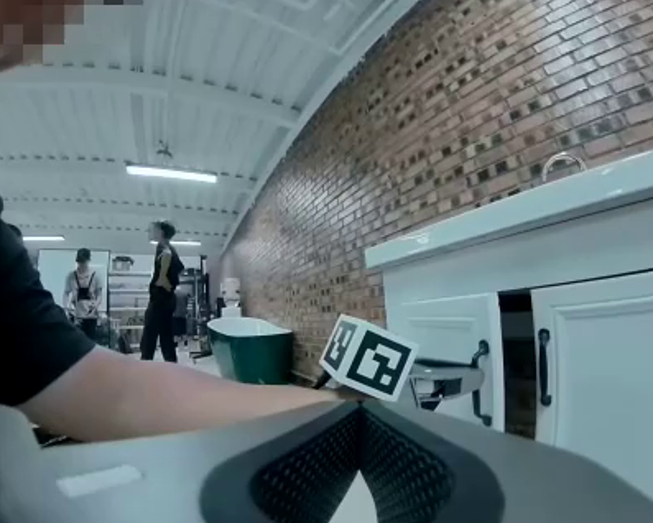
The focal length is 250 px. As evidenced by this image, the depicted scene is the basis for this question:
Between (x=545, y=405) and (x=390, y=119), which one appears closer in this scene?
(x=545, y=405)

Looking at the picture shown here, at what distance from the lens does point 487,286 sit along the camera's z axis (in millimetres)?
387

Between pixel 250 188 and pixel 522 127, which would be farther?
pixel 250 188

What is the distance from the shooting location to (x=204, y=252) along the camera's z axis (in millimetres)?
5078

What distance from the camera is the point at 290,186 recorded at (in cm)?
258.7

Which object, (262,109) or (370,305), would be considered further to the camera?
(262,109)

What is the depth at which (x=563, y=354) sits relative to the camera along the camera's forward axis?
0.844 feet

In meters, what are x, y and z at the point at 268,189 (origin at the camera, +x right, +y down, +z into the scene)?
(-0.782, -0.962, 3.308)

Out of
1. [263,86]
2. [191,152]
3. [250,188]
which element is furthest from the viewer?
[250,188]

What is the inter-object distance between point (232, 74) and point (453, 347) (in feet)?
9.251

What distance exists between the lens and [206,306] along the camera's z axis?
4.378m

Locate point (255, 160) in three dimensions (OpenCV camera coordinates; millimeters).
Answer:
(-1001, -1408, 3360)

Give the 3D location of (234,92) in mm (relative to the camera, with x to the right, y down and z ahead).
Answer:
(-981, -1731, 2287)

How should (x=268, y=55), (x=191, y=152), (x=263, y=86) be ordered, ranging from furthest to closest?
(x=191, y=152)
(x=263, y=86)
(x=268, y=55)

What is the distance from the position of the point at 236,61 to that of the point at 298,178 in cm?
125.8

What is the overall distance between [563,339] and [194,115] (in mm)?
3339

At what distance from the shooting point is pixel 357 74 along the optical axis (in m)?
1.590

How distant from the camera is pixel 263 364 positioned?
7.908ft

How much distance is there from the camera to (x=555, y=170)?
576mm

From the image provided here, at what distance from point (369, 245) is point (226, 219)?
166.33 inches

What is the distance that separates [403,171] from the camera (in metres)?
1.192

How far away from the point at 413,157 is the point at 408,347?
3.733ft

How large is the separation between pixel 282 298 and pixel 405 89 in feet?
7.331
